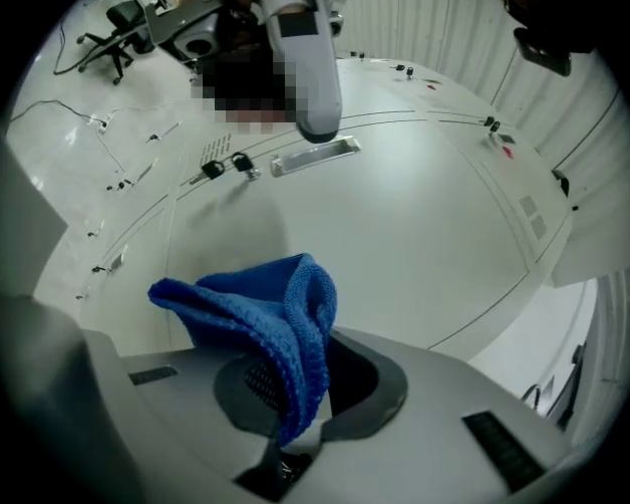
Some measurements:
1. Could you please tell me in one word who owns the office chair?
Unknown
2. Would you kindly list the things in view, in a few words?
Blue cloth, gripper, white surface, wheeled chair, cables, corrugated wall
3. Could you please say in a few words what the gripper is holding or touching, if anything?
A blue cloth
4. Is the distance from the camera to the spot near (315, 157) smaller than the distance from the camera to the spot near (415, 234)?
nope
